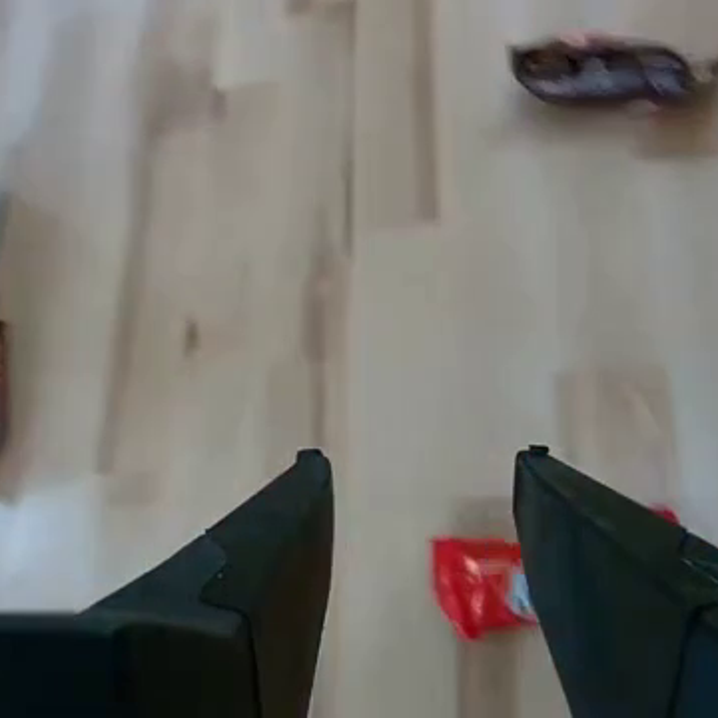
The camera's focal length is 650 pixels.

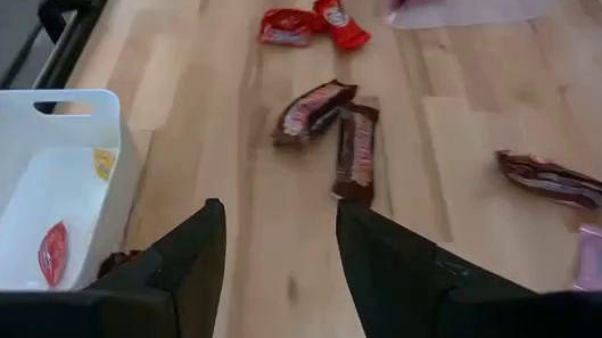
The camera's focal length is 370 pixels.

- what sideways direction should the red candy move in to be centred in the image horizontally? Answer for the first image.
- Left
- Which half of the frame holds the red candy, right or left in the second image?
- Left
